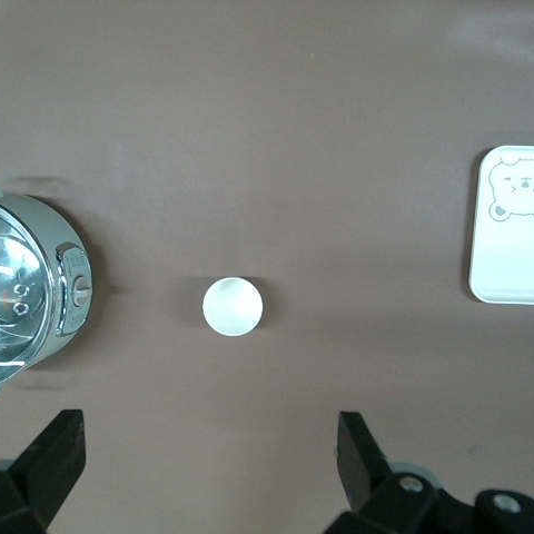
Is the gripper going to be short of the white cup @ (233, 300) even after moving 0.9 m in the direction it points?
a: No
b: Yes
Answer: a: No
